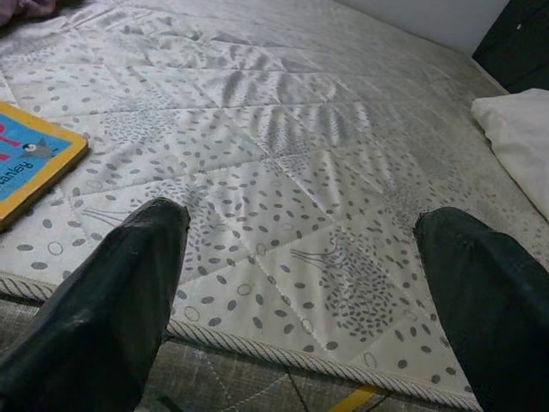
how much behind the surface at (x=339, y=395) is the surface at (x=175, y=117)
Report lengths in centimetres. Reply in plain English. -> I'd say 15.0 centimeters.
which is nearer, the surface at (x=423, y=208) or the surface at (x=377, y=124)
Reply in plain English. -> The surface at (x=423, y=208) is closer.
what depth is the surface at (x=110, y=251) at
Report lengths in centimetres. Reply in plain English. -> About 6.7 centimeters.
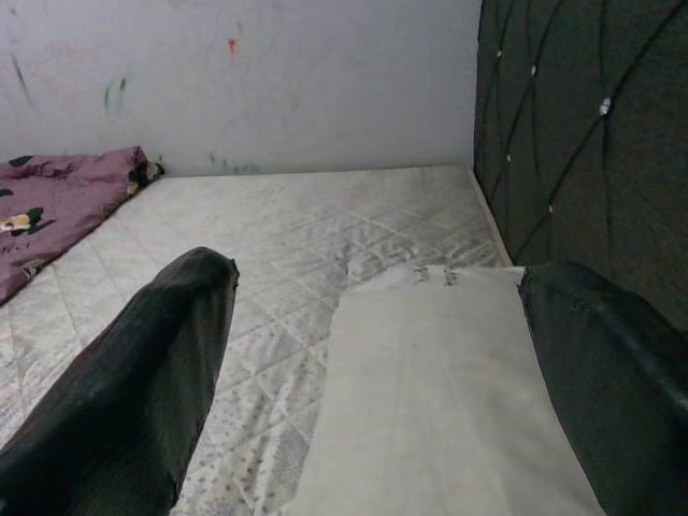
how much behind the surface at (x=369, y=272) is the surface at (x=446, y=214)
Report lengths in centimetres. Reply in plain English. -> I'd say 18.2 centimeters.
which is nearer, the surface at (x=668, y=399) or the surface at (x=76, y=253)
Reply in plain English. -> The surface at (x=668, y=399) is closer.
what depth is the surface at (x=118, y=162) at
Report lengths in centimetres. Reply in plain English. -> About 140.0 centimeters.
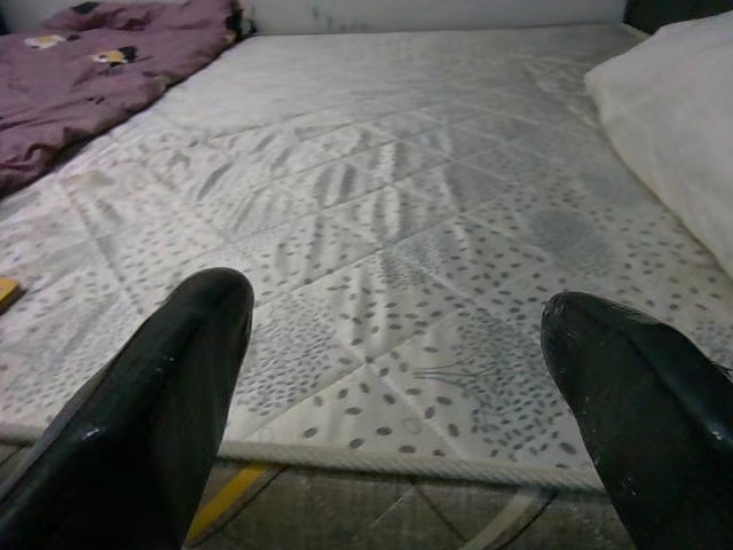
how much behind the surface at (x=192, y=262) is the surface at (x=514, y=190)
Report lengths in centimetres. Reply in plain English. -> I'd say 8.8 centimeters.
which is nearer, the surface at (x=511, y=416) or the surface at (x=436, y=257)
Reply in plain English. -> The surface at (x=511, y=416) is closer.
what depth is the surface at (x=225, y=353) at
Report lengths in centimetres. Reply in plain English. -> About 8.7 centimeters.
